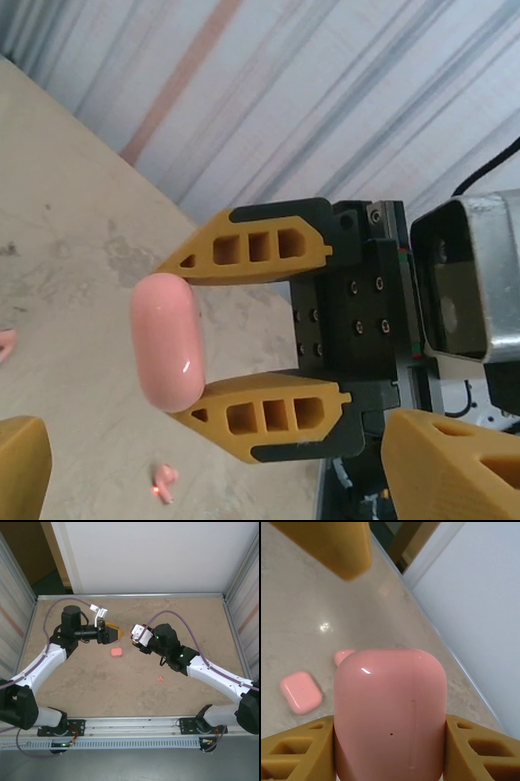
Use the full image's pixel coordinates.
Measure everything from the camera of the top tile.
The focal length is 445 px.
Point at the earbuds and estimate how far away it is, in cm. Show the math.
Position in the image: (2, 346)
Endpoints: (1, 330), (4, 360)
Apparent span = √((4 - 1)² + (360 - 330)²) = 30 px
Physical span ≈ 2.5 cm
Distance = focal length · physical span / apparent span = 445 · 2.5 / 30 = 37.1 cm
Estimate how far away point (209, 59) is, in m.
0.683
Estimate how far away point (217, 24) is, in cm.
65.8
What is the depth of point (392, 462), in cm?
9.1
